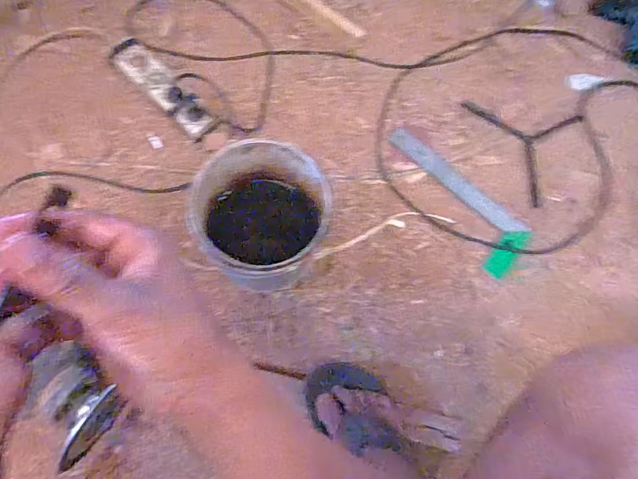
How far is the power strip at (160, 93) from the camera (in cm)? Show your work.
Edge pixels: (117, 43), (211, 132)
True span ≈ 23.8 cm
Span in the image = √((211 - 117)² + (132 - 43)²) = 129 px
Focal length ≈ 400 px
Distance from the camera = focal length · true span / span in the image = 400 · 23.8 / 129 = 73.8 cm
